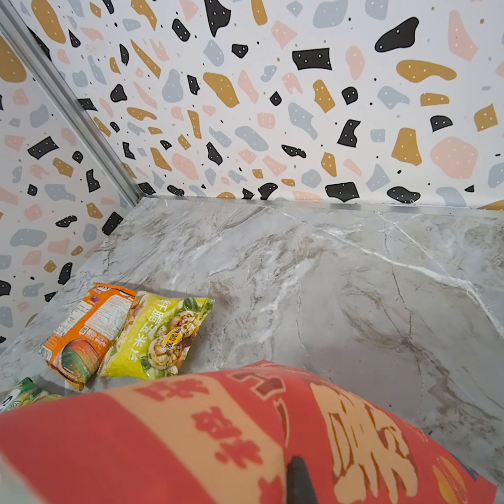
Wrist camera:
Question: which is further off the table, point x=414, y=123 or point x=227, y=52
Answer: Of point x=414, y=123 and point x=227, y=52, point x=227, y=52 is higher.

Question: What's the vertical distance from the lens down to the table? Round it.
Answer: The camera is 34 cm above the table.

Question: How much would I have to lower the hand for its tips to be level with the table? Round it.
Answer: The tool tip's height over the table is 24 cm.

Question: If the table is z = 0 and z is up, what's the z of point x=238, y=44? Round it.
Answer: Relative to the table, the height of point x=238, y=44 is 23 cm.

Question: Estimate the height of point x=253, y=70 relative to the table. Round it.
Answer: Point x=253, y=70 is 20 cm above the table.

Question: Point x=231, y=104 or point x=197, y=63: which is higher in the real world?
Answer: Of point x=231, y=104 and point x=197, y=63, point x=197, y=63 is higher.

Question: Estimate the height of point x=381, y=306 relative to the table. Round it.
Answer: Relative to the table, the height of point x=381, y=306 is 0 cm.

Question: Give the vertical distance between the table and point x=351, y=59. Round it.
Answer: Point x=351, y=59 is 19 cm above the table.

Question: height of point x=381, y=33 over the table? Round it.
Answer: Point x=381, y=33 is 21 cm above the table.

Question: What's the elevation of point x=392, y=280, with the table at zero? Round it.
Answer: Relative to the table, the height of point x=392, y=280 is 0 cm.

